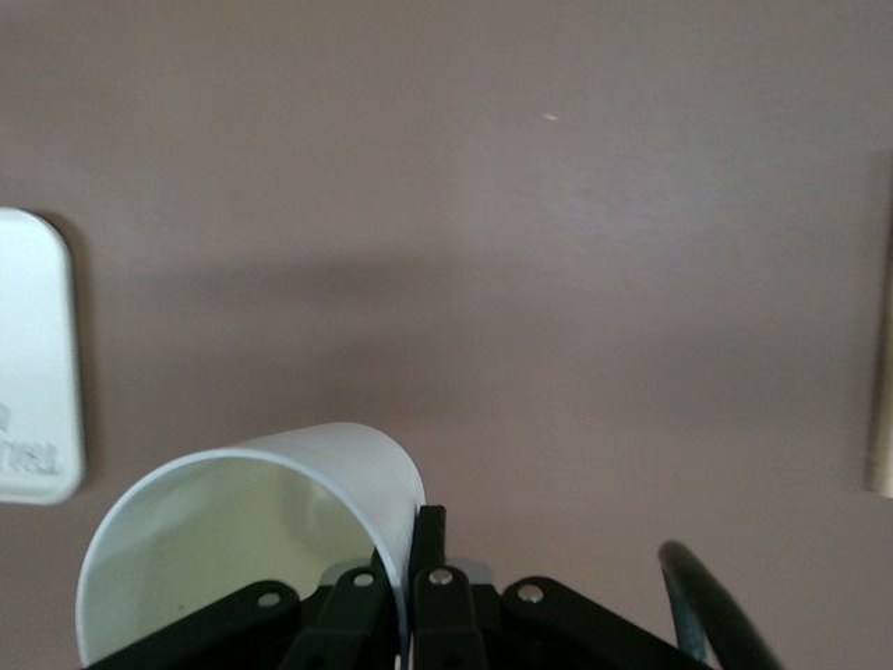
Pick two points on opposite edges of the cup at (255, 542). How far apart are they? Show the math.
Physical span ~ 7.4 cm
Opposite edges: (90, 545), (411, 541)
Span in the image = sqrt((411 - 90)**2 + (545 - 541)**2) = 321 px
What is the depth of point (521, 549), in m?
0.410
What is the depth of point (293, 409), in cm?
40.0
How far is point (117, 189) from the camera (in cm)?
37.8
